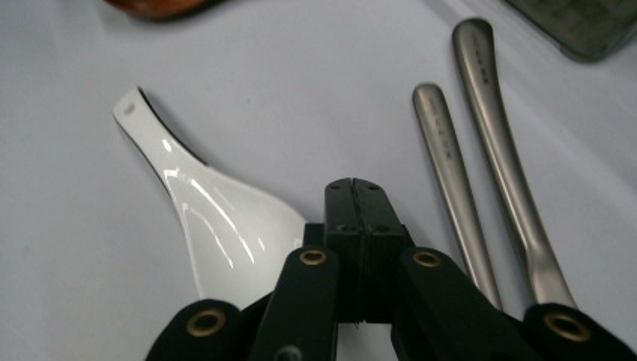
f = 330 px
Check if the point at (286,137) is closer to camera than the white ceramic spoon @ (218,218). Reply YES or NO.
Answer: NO
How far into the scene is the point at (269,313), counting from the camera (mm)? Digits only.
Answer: 55
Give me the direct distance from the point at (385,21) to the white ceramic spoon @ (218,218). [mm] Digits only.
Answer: 124
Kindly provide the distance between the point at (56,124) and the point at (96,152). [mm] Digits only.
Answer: 32
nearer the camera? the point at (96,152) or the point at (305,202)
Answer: point at (305,202)
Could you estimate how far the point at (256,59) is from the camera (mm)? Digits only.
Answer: 159
